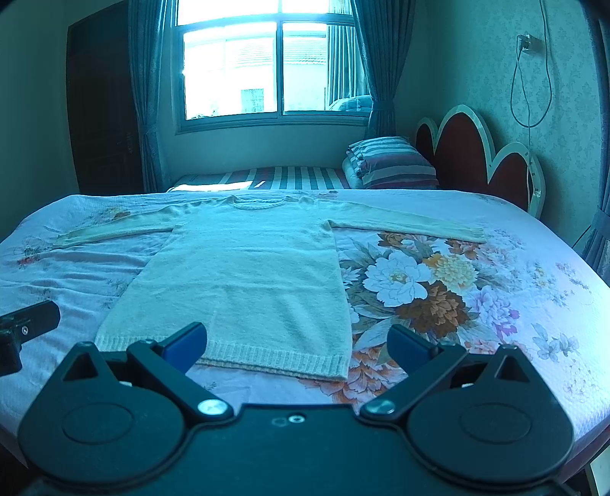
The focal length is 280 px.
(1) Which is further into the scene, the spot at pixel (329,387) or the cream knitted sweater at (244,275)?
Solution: cream knitted sweater at (244,275)
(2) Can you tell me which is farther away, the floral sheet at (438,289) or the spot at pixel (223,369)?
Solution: floral sheet at (438,289)
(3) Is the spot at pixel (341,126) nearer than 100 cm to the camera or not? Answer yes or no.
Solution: no
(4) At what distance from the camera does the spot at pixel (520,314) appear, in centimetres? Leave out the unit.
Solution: 37.4
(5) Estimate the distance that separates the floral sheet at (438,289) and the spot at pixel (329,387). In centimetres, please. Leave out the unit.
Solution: 26.7
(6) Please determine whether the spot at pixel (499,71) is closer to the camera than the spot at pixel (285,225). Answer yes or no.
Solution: no
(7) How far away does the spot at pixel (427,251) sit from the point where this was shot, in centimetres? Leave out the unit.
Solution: 55.5
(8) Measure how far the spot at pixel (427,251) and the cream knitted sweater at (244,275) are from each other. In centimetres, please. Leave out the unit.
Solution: 37.1
